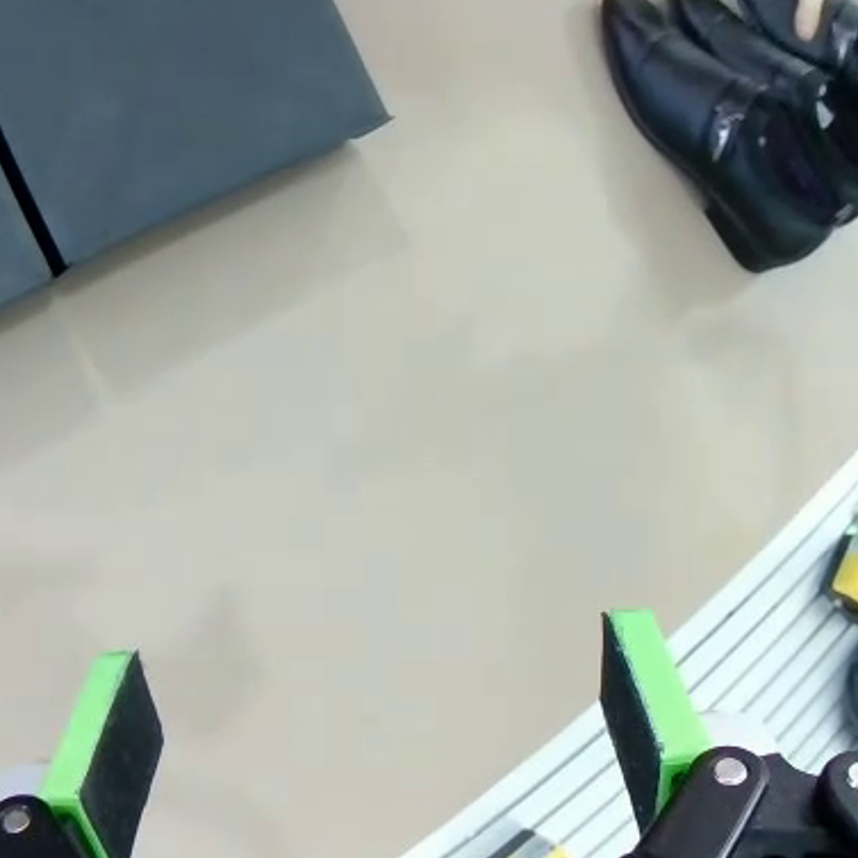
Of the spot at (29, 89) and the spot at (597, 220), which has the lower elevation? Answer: The spot at (597, 220).
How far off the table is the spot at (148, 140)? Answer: 6.9 cm.
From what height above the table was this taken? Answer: 46.8 cm.
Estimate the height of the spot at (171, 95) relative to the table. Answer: 7.4 cm.
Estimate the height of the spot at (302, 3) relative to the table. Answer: 8.0 cm.
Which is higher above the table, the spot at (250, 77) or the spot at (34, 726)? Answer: The spot at (250, 77).
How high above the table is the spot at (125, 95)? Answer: 7.6 cm.
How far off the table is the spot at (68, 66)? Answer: 8.3 cm.
